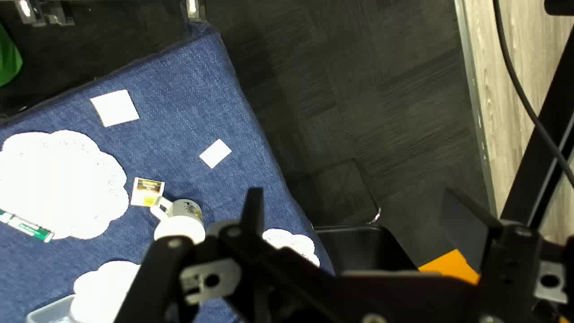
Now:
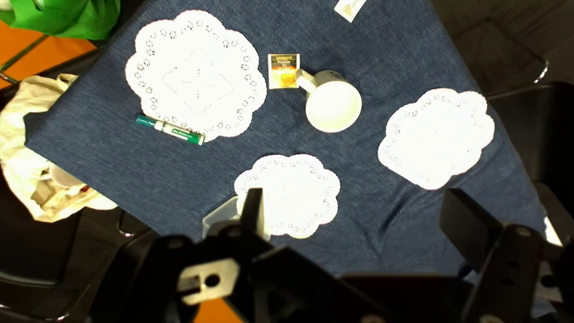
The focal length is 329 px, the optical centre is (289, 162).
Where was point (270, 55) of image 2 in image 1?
[137, 178]
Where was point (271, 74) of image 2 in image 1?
[135, 193]
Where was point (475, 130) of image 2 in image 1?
hidden
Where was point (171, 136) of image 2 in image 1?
[16, 229]
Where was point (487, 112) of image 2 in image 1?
[314, 252]
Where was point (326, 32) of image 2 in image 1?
[191, 170]
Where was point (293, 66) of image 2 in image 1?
[156, 190]
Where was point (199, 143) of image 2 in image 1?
[45, 240]
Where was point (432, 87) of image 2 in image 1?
[273, 226]
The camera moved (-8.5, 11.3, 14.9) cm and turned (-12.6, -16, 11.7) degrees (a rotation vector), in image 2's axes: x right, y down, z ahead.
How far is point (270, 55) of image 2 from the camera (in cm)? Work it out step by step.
Match in image 1: (137, 178)
Lens distortion: small
Without the rotation = (137, 178) rotated by (12.6, 16, -11.7) degrees = (236, 126)
Parallax in y = 126 - 55 = 71 px
Pixels from centre = 126 - 162 = -36 px
Depth = (focal length * move down - pixels from centre * move ahead) / parallax = (329 * 11.3 - (-36) * 14.9) / 71 = (3717.7 - (-536.4)) / 71 = 4254.1 / 71 = 59.9 cm
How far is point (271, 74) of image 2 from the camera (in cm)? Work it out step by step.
Match in image 1: (135, 193)
Lens distortion: small
Without the rotation = (135, 193) rotated by (12.6, 16, -11.7) degrees = (238, 140)
Parallax in y = 140 - 74 = 66 px
Pixels from centre = 140 - 162 = -22 px
Depth = (focal length * move down - pixels from centre * move ahead) / parallax = (329 * 11.3 - (-22) * 14.9) / 66 = (3717.7 - (-327.8)) / 66 = 4045.5 / 66 = 61.3 cm
